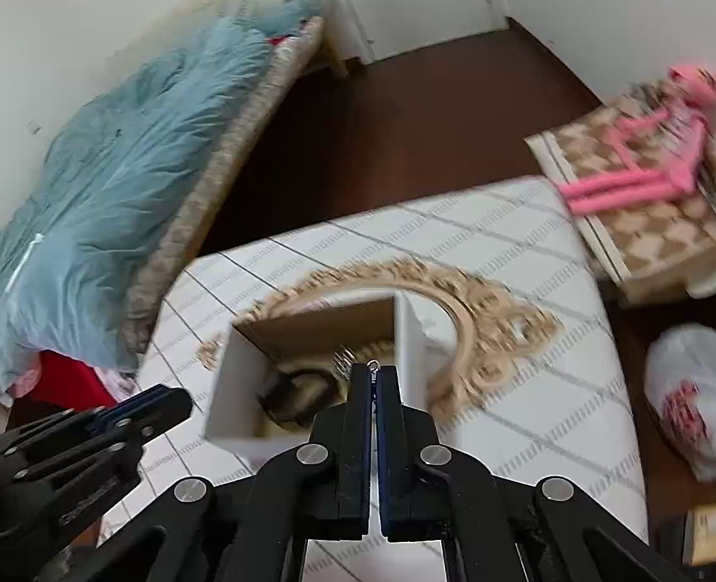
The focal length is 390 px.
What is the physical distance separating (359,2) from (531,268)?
86.27 inches

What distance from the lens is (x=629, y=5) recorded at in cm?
56.2

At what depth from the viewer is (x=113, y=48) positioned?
191.8cm

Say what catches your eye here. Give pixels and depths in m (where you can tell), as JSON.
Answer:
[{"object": "box", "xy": [412, 340], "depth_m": 0.304}, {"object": "white plastic bag", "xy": [712, 404]}]

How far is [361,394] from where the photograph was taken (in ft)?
0.348

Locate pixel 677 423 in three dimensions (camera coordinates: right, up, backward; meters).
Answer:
(0.470, -0.204, -0.413)

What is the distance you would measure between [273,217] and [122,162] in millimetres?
698

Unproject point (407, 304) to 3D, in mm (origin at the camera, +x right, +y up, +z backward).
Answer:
(39, -11, -309)

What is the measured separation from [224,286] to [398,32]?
2136 mm

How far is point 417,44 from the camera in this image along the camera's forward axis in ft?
6.618

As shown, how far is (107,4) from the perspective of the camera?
1.662 meters

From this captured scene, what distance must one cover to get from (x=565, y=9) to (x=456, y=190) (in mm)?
823

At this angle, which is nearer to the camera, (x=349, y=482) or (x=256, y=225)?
(x=349, y=482)

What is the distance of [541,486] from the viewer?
66mm

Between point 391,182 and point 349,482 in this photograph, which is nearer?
point 349,482

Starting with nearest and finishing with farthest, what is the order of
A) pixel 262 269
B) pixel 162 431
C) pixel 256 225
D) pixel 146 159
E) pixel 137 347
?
pixel 162 431, pixel 262 269, pixel 137 347, pixel 146 159, pixel 256 225

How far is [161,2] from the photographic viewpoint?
5.623 ft

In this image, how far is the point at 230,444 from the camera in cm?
29.6
